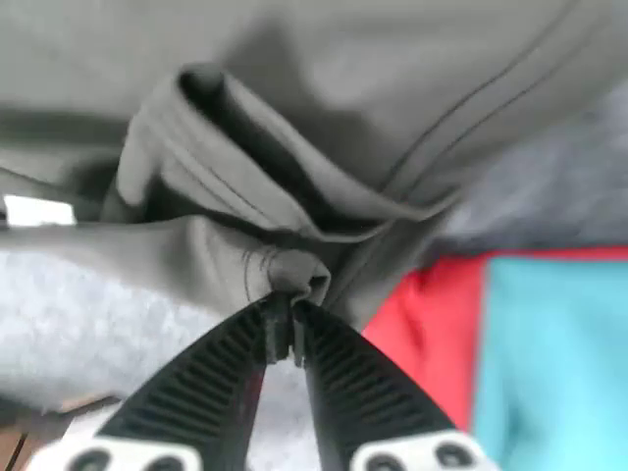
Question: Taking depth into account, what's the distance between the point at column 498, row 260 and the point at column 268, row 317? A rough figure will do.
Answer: 7 centimetres

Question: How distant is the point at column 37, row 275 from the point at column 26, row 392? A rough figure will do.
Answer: 11 centimetres

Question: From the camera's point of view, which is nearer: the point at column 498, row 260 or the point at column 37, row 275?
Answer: the point at column 498, row 260

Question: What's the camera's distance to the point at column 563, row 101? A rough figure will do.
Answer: 13 centimetres

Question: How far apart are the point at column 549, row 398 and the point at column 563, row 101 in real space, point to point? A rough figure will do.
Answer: 8 centimetres

